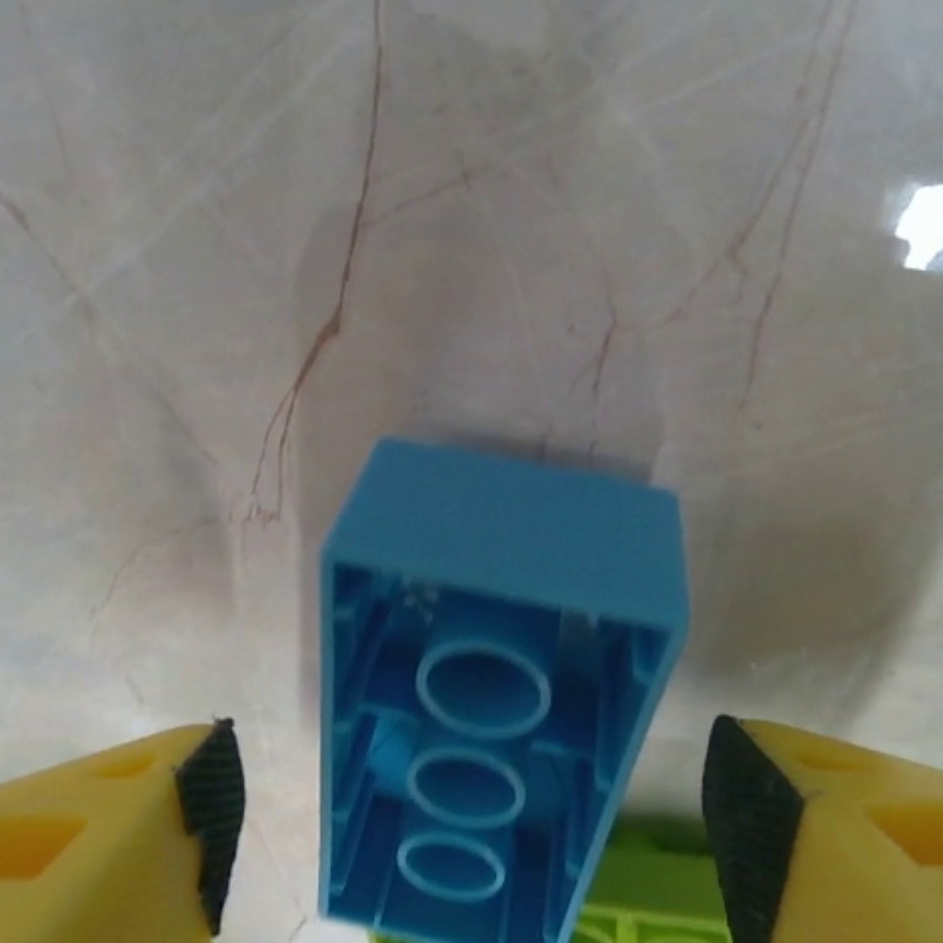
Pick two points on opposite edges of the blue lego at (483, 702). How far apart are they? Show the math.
Actual span ≈ 2.9 cm
Edge pixels: (323, 673), (644, 733)
Span in pixels = √((644 - 323)² + (733 - 673)²) = 327 px
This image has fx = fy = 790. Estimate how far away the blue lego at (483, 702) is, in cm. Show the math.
Depth = focal length × actual span / span in pixels = 790 × 2.9 / 327 = 7.0 cm
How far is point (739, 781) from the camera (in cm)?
8.3
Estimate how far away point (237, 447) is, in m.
0.092
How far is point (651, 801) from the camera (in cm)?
11.4
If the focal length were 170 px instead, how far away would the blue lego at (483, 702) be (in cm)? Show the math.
Depth = focal length × actual span / span in pixels = 170 × 2.9 / 327 = 1.5 cm
